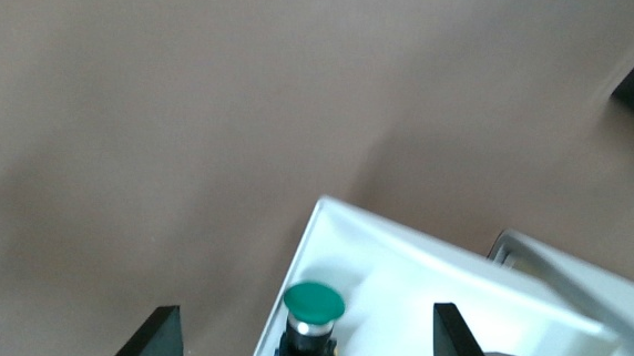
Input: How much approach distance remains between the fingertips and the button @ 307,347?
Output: That'd be 8.2 cm.
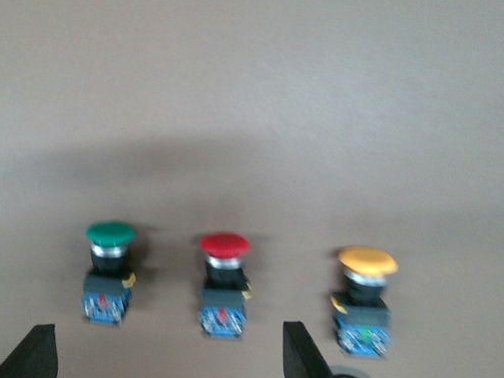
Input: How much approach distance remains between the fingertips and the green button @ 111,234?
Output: That'd be 14.4 cm.
